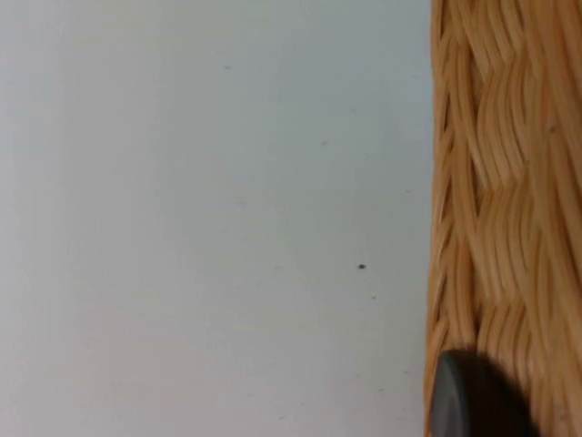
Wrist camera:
Looking at the point at (296, 366) and the point at (14, 391), the camera sits closer to the point at (14, 391).
The distance of the point at (144, 369) from the point at (294, 365) is about 2 in.
The image puts the point at (40, 25) at a depth of 8 in.
From where the picture was taken, the point at (294, 365) is about 9 in away.
